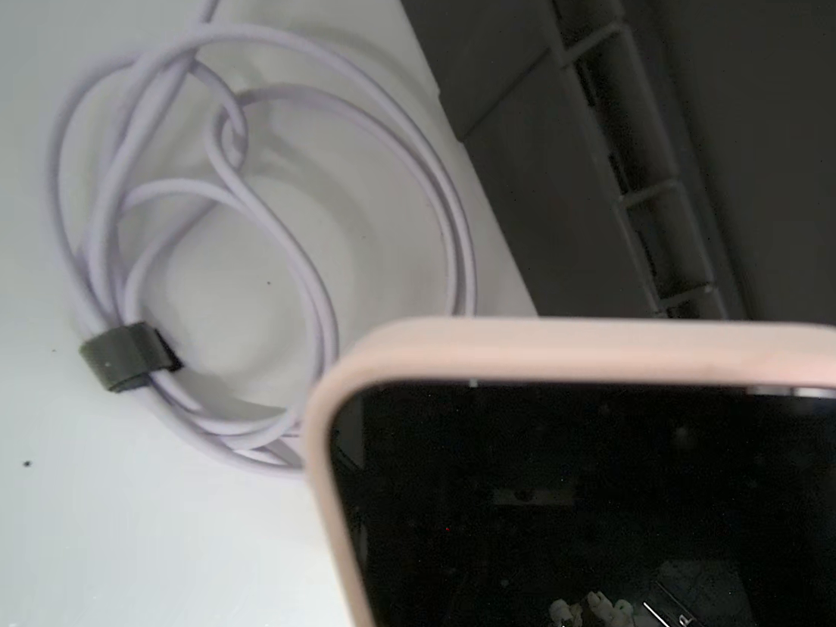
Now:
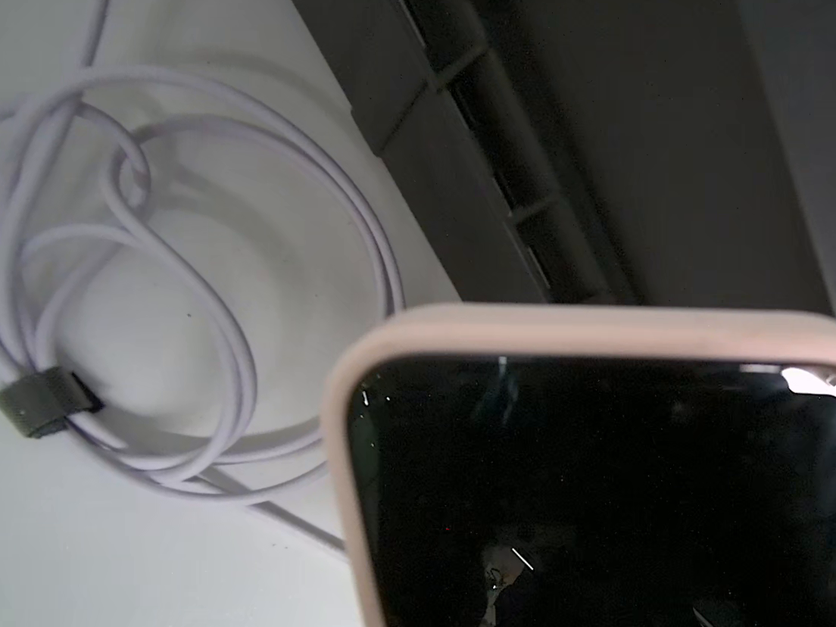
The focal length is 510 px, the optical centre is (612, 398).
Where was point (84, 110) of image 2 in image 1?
[196, 68]
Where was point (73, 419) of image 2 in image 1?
[154, 376]
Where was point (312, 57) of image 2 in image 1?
[405, 39]
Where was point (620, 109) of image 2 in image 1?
[759, 94]
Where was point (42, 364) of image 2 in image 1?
[128, 318]
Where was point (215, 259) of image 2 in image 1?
[299, 229]
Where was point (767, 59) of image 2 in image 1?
out of view
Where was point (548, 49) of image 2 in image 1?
[687, 31]
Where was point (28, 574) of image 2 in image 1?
[94, 530]
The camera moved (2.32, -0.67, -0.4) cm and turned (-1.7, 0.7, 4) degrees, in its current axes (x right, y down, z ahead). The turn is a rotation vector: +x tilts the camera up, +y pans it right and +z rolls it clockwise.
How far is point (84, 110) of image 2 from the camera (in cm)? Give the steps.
Same point in image 1: (196, 68)
Lens distortion: small, but non-square pixels can throw off triangulation
Depth: about 14.9 cm
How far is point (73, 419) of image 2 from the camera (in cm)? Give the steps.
Same point in image 1: (154, 376)
Lens distortion: small
With the camera's turn undone = (154, 376) rotated by (1.7, -0.7, -4) degrees = (141, 393)
Shift in x = 141 - 73 = 68 px
Pixels from centre = 141 - 612 = -471 px
Depth = (focal length * move right - pixels from centre * move ahead) / shift = (510 * 2.32 - (-471) * (-0.4)) / 68 = (1183.2 - 188.4) / 68 = 994.8 / 68 = 14.6 cm
